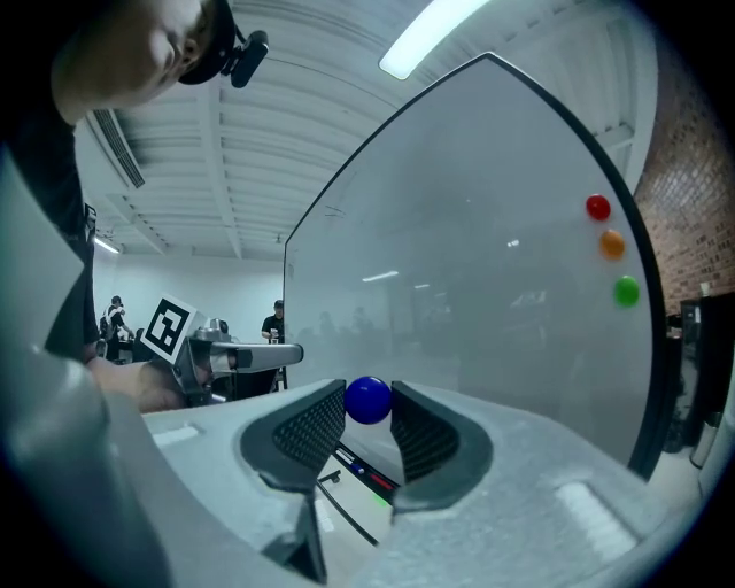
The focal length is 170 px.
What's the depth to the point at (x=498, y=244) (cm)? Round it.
18 cm
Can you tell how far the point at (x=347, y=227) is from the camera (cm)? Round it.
45 cm
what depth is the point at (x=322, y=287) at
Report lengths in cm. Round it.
55 cm
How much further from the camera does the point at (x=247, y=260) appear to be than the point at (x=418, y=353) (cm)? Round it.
312 cm
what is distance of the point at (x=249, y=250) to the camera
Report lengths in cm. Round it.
340 cm
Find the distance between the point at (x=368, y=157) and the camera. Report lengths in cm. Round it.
40 cm
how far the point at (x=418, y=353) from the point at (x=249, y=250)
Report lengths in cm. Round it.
430 cm
